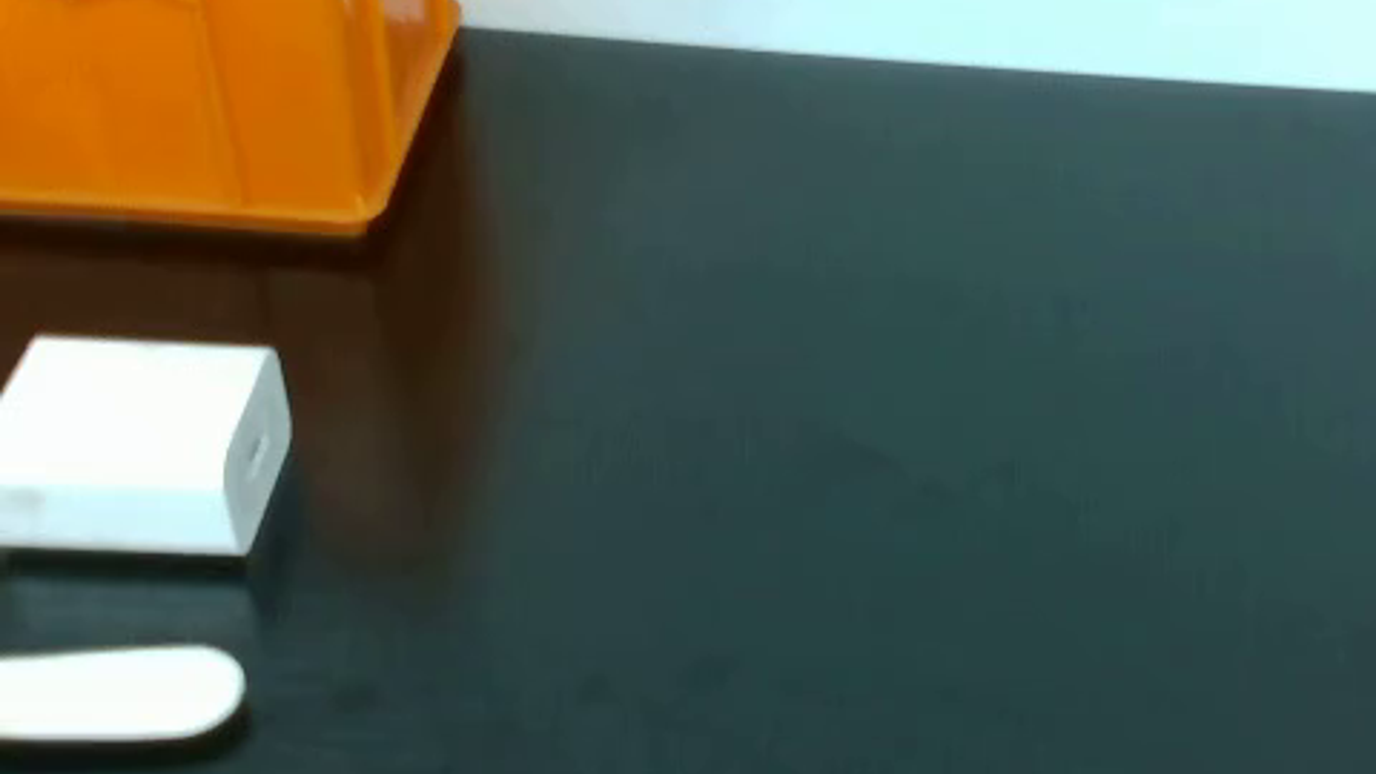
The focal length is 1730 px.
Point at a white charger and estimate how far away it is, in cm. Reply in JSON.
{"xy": [136, 445], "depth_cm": 37.7}
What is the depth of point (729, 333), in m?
0.472
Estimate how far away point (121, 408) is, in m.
0.381
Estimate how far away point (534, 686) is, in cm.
37.1
